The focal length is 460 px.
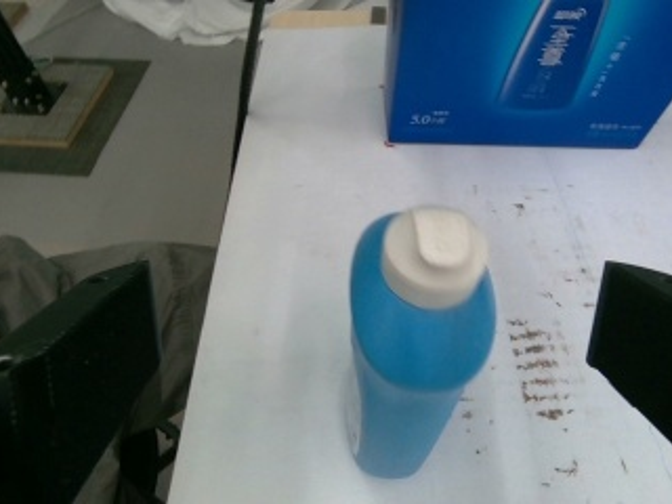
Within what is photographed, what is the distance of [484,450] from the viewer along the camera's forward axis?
0.284 meters

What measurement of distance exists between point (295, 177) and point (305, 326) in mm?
154

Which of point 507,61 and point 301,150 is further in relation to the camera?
point 301,150

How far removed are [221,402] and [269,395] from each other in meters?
0.032

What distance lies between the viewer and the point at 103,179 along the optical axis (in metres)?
1.345

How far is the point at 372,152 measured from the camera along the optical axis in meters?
0.445

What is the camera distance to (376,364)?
15.6 cm

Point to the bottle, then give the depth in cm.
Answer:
(423,347), 15.0 cm

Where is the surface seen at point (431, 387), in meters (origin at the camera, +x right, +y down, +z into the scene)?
(0.032, 0.046, 0.155)

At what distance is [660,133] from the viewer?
0.462 meters

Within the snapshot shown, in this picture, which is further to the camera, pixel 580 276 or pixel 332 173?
pixel 332 173

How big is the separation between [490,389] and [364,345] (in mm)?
185

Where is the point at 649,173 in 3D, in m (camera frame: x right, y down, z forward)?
(0.295, -0.074, 0.429)

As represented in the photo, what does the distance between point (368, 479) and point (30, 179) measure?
1461 mm

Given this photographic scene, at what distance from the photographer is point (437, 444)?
0.286m

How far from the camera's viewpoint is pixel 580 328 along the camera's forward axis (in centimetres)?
33.4

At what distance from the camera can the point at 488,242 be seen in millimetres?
380

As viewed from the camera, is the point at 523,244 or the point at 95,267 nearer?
the point at 523,244
